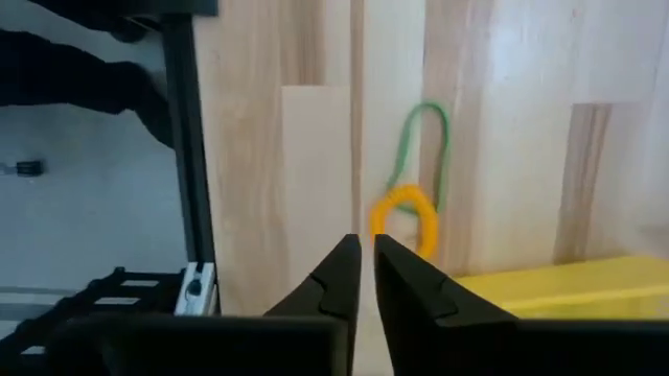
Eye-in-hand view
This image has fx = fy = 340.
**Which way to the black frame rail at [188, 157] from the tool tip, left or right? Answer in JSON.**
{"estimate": "left"}

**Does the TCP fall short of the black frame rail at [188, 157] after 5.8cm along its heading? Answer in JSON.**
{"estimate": true}

